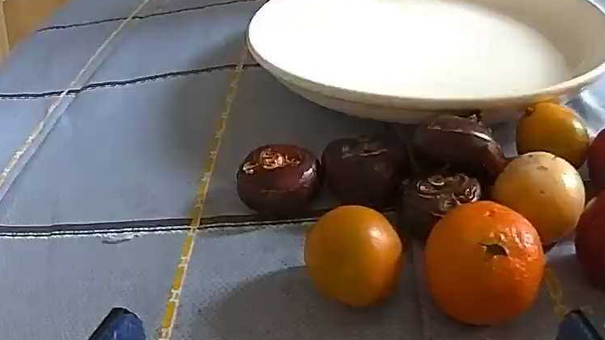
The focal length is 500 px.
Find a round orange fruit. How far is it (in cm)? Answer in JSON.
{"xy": [485, 261], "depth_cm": 15.9}
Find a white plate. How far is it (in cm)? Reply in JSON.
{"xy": [407, 41], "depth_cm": 35.8}
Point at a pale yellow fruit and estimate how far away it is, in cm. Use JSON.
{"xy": [543, 187], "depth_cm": 19.2}
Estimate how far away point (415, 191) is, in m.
0.209
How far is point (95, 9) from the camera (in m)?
0.535
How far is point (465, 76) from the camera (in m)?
0.310
